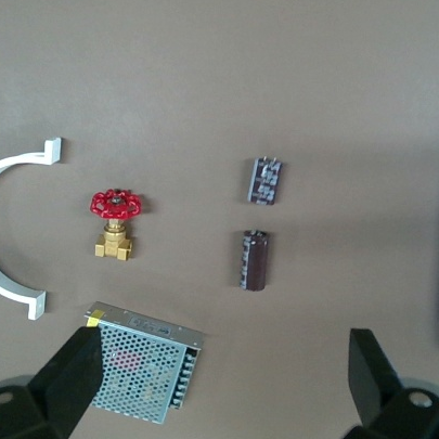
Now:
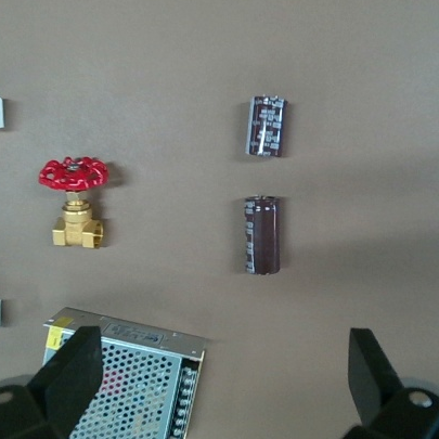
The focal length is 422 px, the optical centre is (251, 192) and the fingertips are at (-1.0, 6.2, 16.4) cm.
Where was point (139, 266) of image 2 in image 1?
[157, 275]
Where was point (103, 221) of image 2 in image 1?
[132, 239]
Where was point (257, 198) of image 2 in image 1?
[253, 233]
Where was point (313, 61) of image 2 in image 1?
[305, 132]
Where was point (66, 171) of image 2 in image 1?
[111, 203]
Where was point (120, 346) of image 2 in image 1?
[140, 335]
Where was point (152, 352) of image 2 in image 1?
[164, 342]
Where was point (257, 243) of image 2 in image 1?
[250, 268]
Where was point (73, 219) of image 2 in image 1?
[111, 238]
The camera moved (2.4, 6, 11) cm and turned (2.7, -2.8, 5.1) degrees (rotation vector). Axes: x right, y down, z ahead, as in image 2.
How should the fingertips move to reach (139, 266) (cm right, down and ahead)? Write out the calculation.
Match in image 1: (157, 275)
Lens distortion: small
Corrected for the turn = (157, 275) rotated by (-2.7, 2.8, -5.1) degrees = (186, 302)
Shift in x = 186 − 139 = 47 px
Pixels from centre = 186 − 251 = -65 px
Depth = (focal length × move right − pixels from centre × move ahead) ÷ shift = (422 × 2.4 − (-65) × 11) ÷ 47 = (1012.8 − (-715)) ÷ 47 = 1727.8 ÷ 47 = 36.8 cm
Right of the camera = (x − centre x) × depth ÷ focal length = (139 − 251) × 36.8 ÷ 422 = -9.8 cm
Down from the camera = (y − centre y) × depth ÷ focal length = (266 − 192) × 36.8 ÷ 422 = 6.5 cm
From the fingertips = (right, down, depth) − fingertips = (-9.8, 6.5, 36.8) − (-1.0, 6.2, 16.4) = (-8.8, 0.3, 20.4) cm
If I closed now, would that point be between the fingertips? no
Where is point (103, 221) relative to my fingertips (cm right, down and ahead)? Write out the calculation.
Match in image 1: (132, 239)
Lens distortion: small
Corrected for the turn = (132, 239) rotated by (-2.7, 2.8, -5.1) degrees = (159, 268)
Shift in x = 159 − 103 = 56 px
Pixels from centre = 159 − 251 = -92 px
Depth = (focal length × move right − pixels from centre × move ahead) ÷ shift = (422 × 2.4 − (-92) × 11) ÷ 56 = (1012.8 − (-1012)) ÷ 56 = 2024.8 ÷ 56 = 36.2 cm
Right of the camera = (x − centre x) × depth ÷ focal length = (103 − 251) × 36.2 ÷ 422 = -12.7 cm
Down from the camera = (y − centre y) × depth ÷ focal length = (221 − 192) × 36.2 ÷ 422 = 2.5 cm
From the fingertips = (right, down, depth) − fingertips = (-12.7, 2.5, 36.2) − (-1.0, 6.2, 16.4) = (-11.7, -3.7, 19.8) cm
If I closed now, would that point be between the fingertips? no
